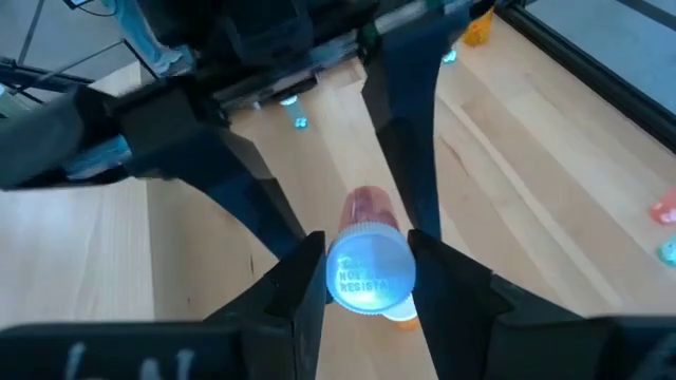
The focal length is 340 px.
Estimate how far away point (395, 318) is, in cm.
29.8
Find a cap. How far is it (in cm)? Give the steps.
Location: (370, 260)
Edge pixels: (370, 222), (370, 314)
Size in pixels = 314 - 222 = 92 px
Physical size ≈ 2.9 cm
Distance from the camera = focal length · physical size / size in pixels = 340 · 2.9 / 92 = 10.7 cm
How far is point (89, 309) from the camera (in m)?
0.28
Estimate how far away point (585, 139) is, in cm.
40.3
